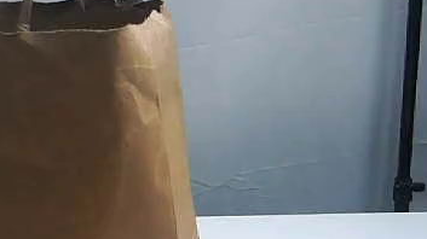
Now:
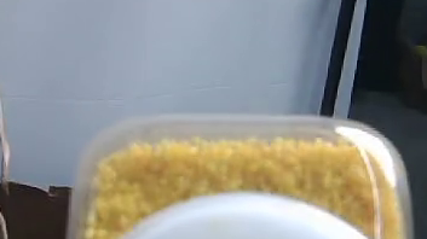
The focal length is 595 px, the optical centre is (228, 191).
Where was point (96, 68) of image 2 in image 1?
[181, 11]
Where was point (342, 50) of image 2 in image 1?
out of view
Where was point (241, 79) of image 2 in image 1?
[319, 11]
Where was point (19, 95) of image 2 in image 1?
hidden
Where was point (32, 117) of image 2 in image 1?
hidden
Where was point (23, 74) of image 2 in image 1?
hidden
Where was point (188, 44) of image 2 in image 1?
out of view
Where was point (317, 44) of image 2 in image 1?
out of view
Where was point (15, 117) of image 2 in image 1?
hidden
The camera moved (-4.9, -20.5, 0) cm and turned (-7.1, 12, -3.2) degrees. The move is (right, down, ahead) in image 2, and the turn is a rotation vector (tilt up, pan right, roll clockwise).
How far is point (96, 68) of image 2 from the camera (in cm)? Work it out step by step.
Same point in image 1: (181, 11)
Lens distortion: small
With the camera's turn undone = (181, 11) rotated by (7.1, -12, 3.2) degrees = (59, -89)
Disparity in y = -89 - 68 = -157 px
Pixels from centre = -89 - 191 = -280 px
Depth = (focal length × move down - pixels from centre × move ahead) / disparity = (595 × (-20.5) - (-280) × 0) / (-157) = (-12197.5 - 0) / (-157) = -12197.5 / (-157) = 77.7 cm
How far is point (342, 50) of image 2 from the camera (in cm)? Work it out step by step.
Same point in image 1: out of view, so can't triangulate
Depth ≈ 82.2 cm
